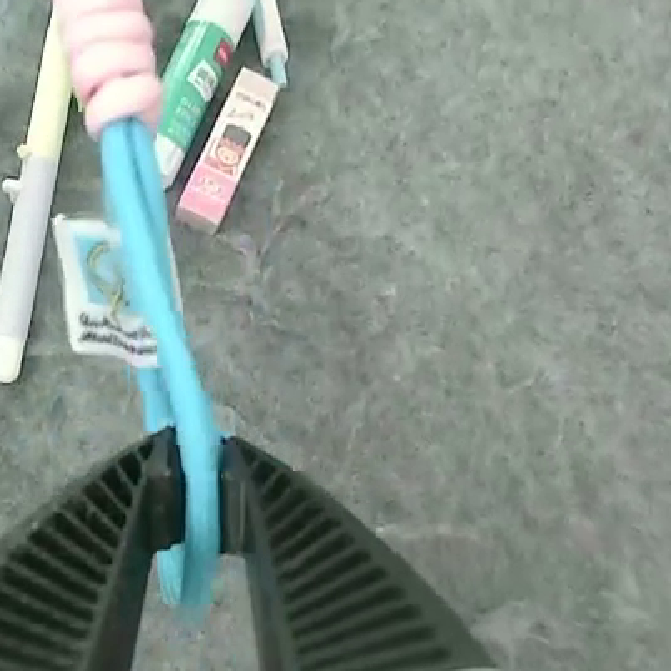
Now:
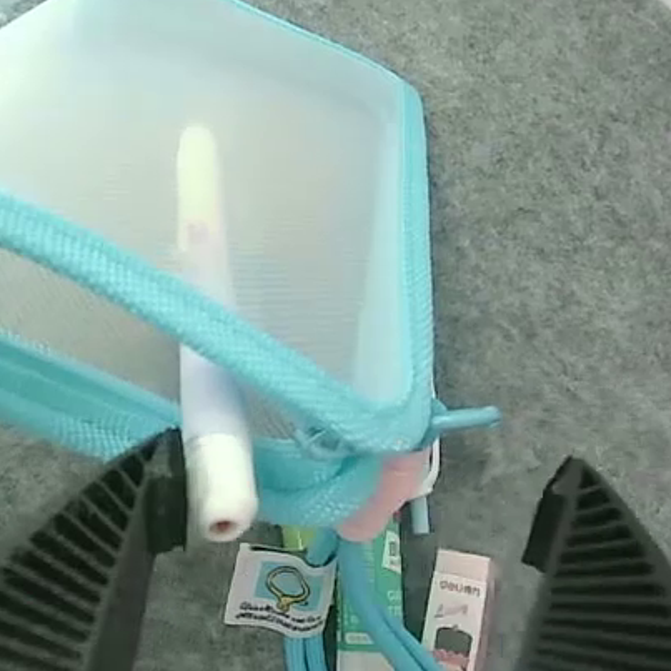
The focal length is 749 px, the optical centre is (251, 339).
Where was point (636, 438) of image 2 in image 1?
[463, 19]
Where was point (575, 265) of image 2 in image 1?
out of view
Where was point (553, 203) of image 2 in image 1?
out of view
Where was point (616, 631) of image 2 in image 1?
on the gripper
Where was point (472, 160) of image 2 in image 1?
out of view
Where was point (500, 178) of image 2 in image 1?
out of view
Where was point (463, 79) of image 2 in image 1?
out of view
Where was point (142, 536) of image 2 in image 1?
on the gripper
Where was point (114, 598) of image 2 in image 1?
on the gripper
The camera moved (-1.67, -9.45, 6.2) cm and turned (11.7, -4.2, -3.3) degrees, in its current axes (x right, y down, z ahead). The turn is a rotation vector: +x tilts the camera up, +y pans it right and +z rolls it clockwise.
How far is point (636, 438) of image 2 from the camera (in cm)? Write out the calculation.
Match in image 1: (463, 19)
Lens distortion: small
Without the rotation = (463, 19) rotated by (-11.7, 4.2, 3.3) degrees = (522, 196)
Parallax in y = 196 - 438 = -242 px
Pixels from centre = 196 - 339 = -143 px
Depth = (focal length * move down - pixels from centre * move ahead) / parallax = (749 * (-9.45) - (-143) * 6.2) / (-242) = (-7078.05 - (-886.6)) / (-242) = -6191.45 / (-242) = 25.6 cm
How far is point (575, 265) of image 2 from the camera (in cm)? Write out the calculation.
Match in image 1: out of view, so can't triangulate
Depth ≈ 28.1 cm
